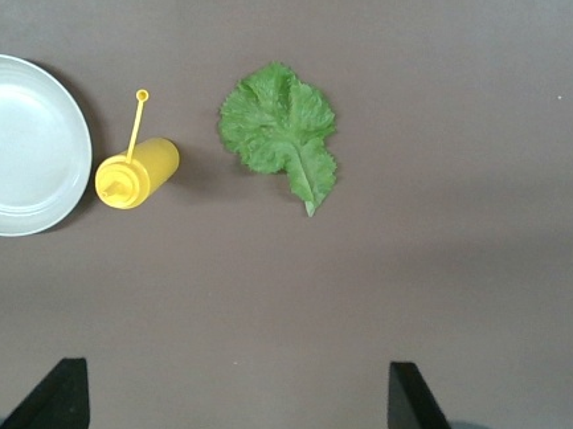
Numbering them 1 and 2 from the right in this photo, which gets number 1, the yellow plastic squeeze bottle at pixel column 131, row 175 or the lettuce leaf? the lettuce leaf
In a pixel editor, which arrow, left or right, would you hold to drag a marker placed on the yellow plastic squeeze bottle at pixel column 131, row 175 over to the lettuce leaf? right
